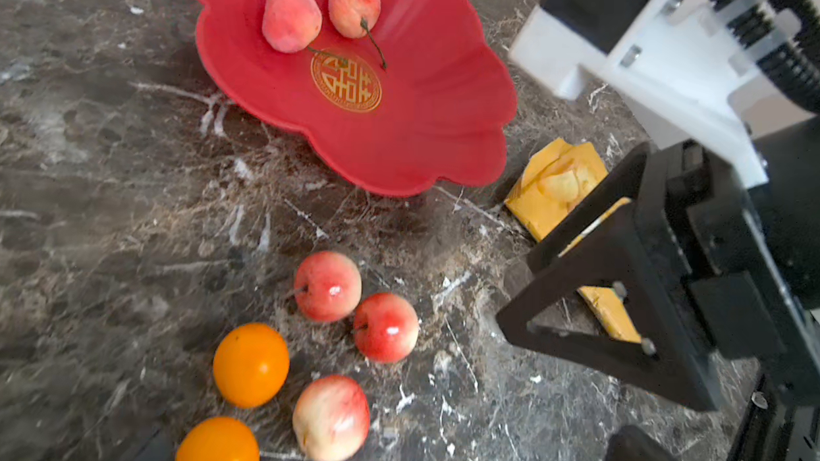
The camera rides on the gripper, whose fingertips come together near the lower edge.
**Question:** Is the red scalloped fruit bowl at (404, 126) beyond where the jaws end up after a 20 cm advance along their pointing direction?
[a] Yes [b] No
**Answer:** a

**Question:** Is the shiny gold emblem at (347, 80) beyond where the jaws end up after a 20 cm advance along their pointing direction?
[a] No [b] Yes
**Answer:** b

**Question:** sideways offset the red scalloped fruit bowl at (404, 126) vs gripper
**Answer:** right 1.3 cm

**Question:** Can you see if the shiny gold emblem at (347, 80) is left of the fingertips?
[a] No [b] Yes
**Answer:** b

